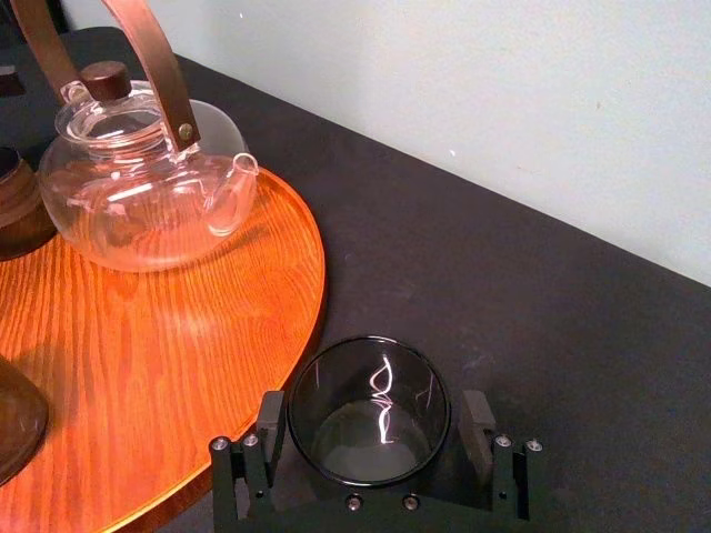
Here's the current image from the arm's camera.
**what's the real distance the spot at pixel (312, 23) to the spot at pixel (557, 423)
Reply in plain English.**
The straight-line distance between the spot at pixel (312, 23) and the spot at pixel (557, 423) is 383 millimetres.

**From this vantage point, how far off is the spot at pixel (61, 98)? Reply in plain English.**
Measured from the camera, the spot at pixel (61, 98) is 300 millimetres away.

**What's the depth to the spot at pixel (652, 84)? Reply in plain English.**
From where the picture was taken, the spot at pixel (652, 84) is about 249 millimetres away.

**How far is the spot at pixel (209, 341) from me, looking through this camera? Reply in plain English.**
The estimated depth of the spot at pixel (209, 341) from the camera is 267 millimetres.

